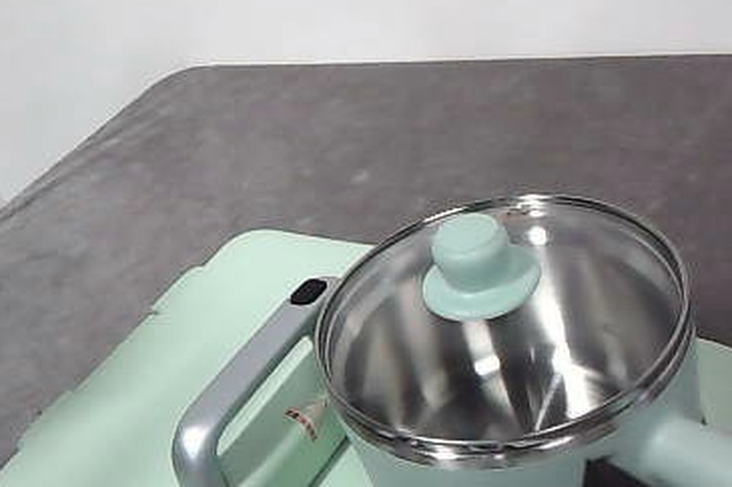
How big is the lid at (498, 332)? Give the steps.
Actual size: about 15.4 cm
Edge pixels: (327, 384), (684, 276)
Size in the image = sqrt((684 - 327)^2 + (384 - 276)^2) = 373 px
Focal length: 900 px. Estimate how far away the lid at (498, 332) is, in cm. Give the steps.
Depth = focal length * actual size / size in the image = 900 * 15.4 / 373 = 37.2 cm
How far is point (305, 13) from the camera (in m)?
1.003
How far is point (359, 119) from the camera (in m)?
0.892
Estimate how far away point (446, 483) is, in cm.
35.6
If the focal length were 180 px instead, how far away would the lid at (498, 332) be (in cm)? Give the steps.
Depth = focal length * actual size / size in the image = 180 * 15.4 / 373 = 7.4 cm
